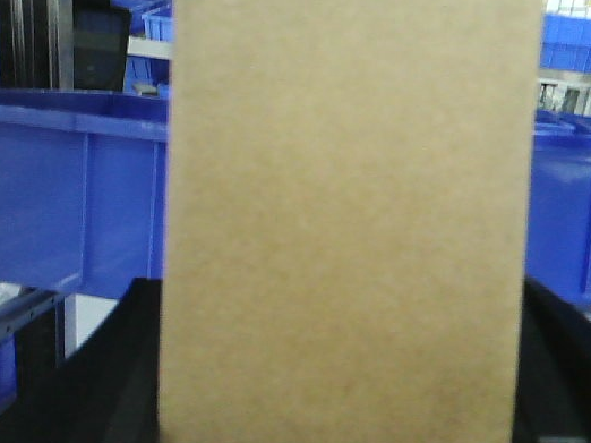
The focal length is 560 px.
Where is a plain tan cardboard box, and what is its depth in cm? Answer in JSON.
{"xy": [357, 179], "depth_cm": 7.7}
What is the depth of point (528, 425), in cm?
7.8
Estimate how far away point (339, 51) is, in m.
0.07
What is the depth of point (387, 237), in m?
0.08
